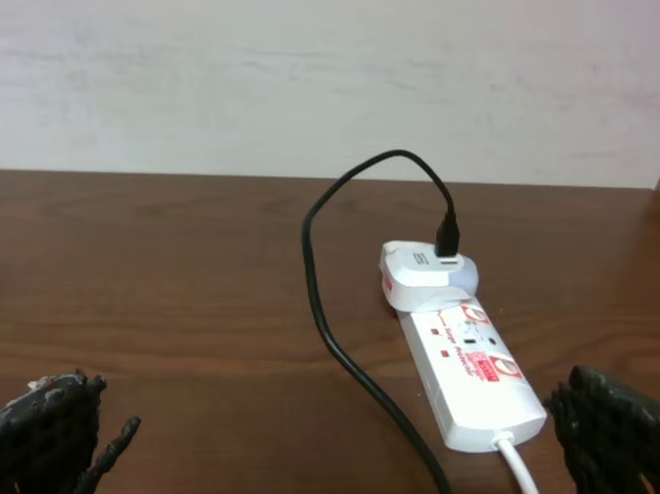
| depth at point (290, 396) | 31 cm |
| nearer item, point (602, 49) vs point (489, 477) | point (489, 477) |
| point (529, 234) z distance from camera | 53 cm |
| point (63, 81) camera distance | 53 cm |
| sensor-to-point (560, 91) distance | 60 cm |
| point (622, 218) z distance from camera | 59 cm |
